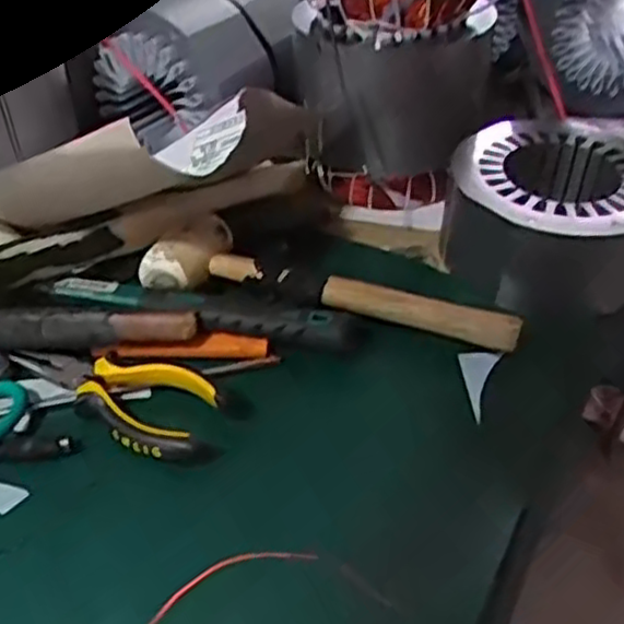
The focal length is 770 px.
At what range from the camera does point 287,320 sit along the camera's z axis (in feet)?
1.620

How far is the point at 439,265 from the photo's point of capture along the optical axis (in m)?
0.590

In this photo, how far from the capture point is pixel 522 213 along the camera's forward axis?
0.521 meters

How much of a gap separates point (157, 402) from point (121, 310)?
66 millimetres

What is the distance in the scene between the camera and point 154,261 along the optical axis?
530 mm

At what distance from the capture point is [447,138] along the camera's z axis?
64.2 cm

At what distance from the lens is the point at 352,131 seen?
0.604 metres

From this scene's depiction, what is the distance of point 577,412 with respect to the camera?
1568 millimetres

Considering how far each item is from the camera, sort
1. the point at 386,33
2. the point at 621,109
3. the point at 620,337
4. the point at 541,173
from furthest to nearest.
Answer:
the point at 620,337
the point at 621,109
the point at 541,173
the point at 386,33

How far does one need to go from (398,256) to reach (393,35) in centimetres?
16.2

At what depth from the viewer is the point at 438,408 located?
1.600ft

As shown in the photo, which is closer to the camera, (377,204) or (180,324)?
(180,324)

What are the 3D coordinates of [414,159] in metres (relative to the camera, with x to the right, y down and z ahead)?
(0.084, -0.125, 0.637)

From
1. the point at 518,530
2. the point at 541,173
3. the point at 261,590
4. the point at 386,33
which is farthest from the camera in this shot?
the point at 541,173

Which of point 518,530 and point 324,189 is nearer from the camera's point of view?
point 518,530

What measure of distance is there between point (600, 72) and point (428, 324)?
0.329 metres

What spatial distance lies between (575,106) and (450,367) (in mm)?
329

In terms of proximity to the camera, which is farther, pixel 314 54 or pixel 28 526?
pixel 314 54

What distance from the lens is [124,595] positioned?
0.396m

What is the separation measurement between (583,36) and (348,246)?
0.271 m

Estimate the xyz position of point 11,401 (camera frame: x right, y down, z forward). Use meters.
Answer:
(-0.185, 0.055, 0.473)

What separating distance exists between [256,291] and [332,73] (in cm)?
17.0

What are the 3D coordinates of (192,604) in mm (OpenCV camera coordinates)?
(-57, 140, 365)
